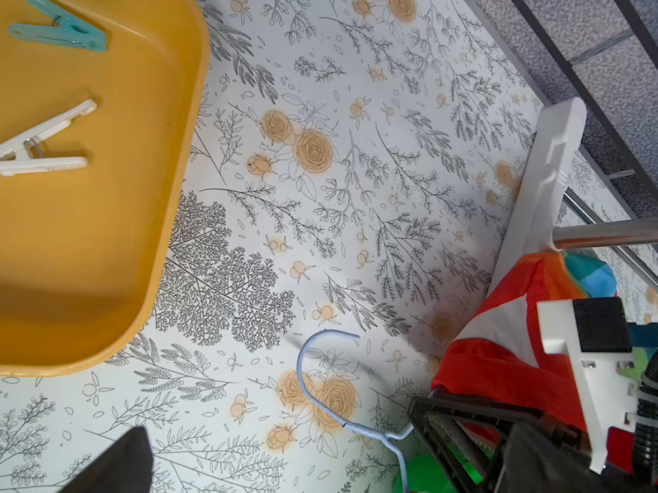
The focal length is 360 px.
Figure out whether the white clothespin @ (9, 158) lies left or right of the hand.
left
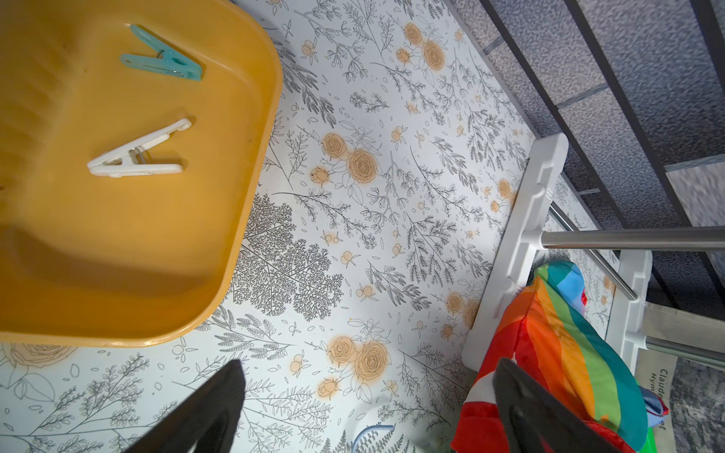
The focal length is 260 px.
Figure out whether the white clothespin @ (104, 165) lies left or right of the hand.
left
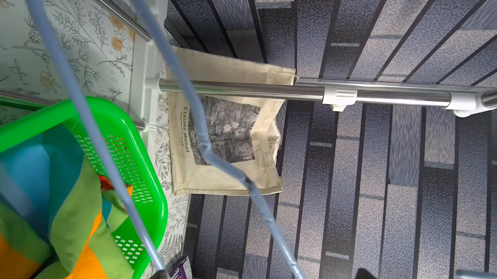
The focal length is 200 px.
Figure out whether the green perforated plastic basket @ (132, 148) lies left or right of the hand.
left
